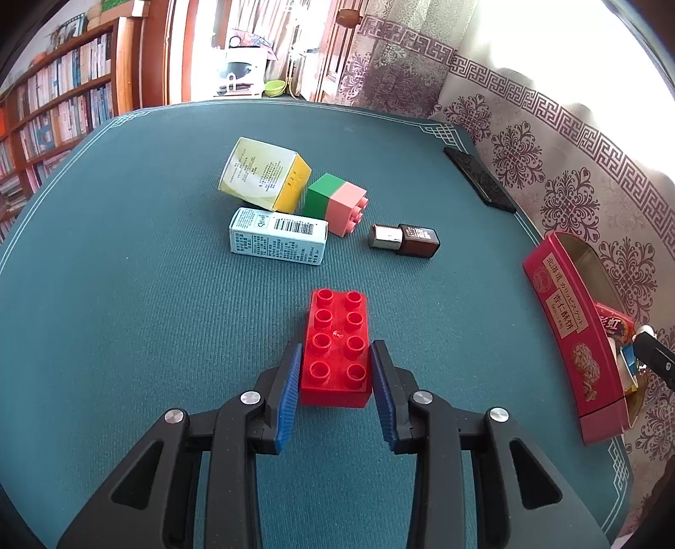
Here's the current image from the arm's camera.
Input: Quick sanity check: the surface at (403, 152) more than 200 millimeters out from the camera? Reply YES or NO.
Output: YES.
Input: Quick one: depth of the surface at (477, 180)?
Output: Roughly 346 millimeters.
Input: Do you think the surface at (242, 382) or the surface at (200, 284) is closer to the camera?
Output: The surface at (242, 382).
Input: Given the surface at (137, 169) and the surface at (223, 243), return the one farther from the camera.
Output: The surface at (137, 169).
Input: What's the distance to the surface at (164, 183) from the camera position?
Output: Roughly 207 millimeters.
